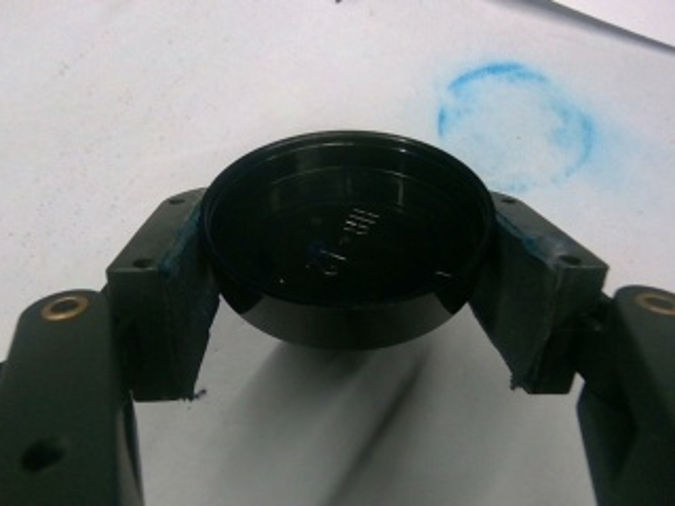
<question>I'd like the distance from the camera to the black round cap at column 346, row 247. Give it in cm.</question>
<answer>9.6 centimetres.</answer>
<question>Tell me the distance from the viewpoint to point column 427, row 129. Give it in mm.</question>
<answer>147 millimetres.</answer>
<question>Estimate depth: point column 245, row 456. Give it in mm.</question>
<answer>113 millimetres.</answer>
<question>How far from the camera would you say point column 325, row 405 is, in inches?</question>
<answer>4.6 inches.</answer>
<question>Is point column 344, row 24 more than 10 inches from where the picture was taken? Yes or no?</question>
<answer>No.</answer>
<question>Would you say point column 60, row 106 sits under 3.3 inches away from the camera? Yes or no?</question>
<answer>No.</answer>
